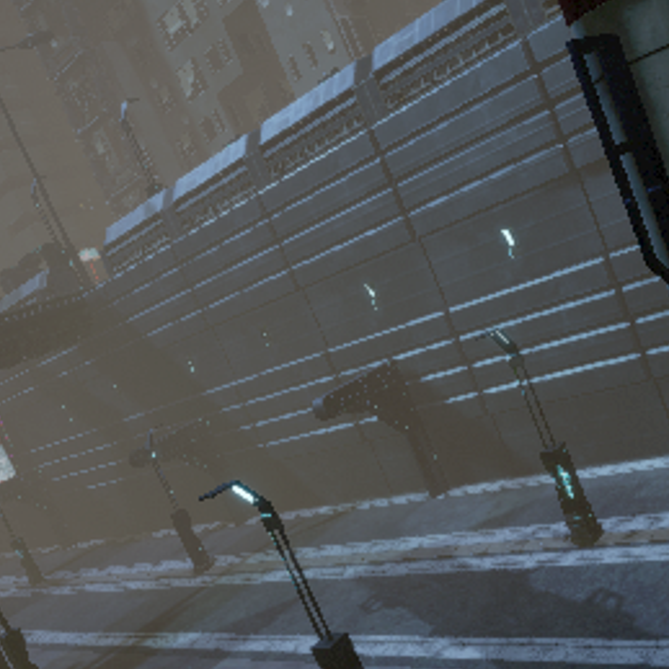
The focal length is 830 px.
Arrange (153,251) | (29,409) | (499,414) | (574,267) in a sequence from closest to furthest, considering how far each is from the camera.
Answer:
(574,267) → (499,414) → (153,251) → (29,409)

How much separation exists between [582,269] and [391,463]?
454 inches

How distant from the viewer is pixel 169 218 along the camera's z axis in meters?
34.8

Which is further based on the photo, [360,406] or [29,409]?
[29,409]

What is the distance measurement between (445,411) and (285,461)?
31.7 ft

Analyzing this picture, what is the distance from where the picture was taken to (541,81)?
21213 mm

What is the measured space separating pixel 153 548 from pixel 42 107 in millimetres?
48886

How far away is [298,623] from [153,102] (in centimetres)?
4139

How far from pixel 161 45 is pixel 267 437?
29.6 metres

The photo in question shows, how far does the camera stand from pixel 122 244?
37.8 m

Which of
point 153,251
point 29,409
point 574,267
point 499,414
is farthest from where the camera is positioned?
point 29,409

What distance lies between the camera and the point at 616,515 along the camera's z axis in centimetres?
1961

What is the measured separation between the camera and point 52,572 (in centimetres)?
4523

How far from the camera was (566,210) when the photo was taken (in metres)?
21.9

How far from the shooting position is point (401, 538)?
25.4m

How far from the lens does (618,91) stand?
6.60 m

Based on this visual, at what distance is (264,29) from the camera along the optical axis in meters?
51.0

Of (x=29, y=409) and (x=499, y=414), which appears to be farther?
(x=29, y=409)

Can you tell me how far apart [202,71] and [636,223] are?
48552mm

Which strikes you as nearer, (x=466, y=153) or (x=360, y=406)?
(x=466, y=153)

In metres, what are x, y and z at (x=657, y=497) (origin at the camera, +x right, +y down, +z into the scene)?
(8.16, 4.11, 19.50)

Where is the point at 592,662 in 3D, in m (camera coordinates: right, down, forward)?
(4.64, 5.87, 13.89)

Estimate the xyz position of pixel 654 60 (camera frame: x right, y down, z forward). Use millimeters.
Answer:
(2676, -2259, 6575)
